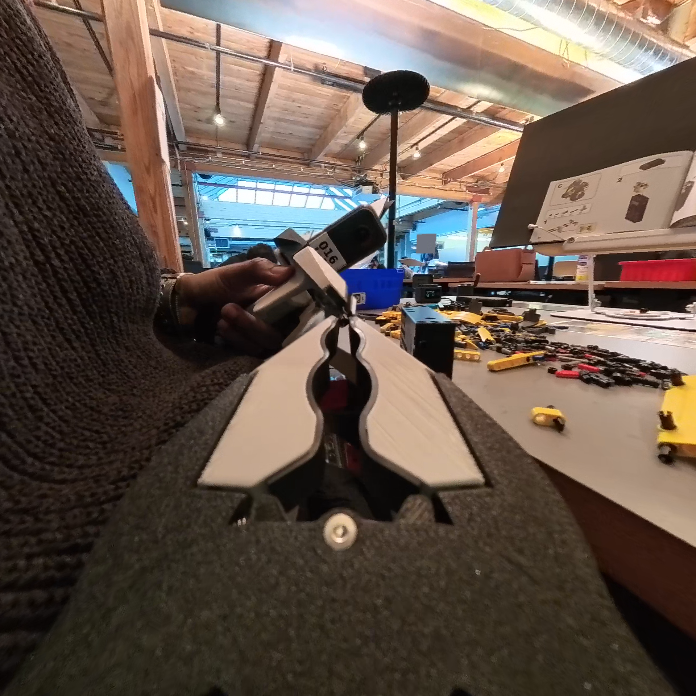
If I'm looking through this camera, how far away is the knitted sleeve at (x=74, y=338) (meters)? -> 0.112
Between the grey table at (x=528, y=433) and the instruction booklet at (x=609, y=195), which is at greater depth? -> instruction booklet
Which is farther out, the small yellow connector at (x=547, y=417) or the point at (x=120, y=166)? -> point at (x=120, y=166)
